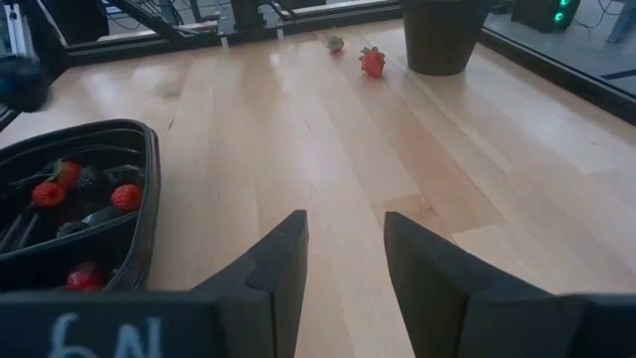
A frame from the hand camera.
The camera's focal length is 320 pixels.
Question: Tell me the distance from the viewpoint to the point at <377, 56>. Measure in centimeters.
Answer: Estimated at 44.2 centimeters.

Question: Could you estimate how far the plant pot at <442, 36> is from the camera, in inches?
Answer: It's roughly 15.8 inches from the lens.

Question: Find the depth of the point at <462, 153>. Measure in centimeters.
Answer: About 30.9 centimeters from the camera.

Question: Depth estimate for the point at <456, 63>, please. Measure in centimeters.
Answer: Approximately 42.7 centimeters.

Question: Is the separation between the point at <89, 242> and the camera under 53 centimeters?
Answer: Yep.

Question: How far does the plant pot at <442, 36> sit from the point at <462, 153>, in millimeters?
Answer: Estimated: 181 millimeters.

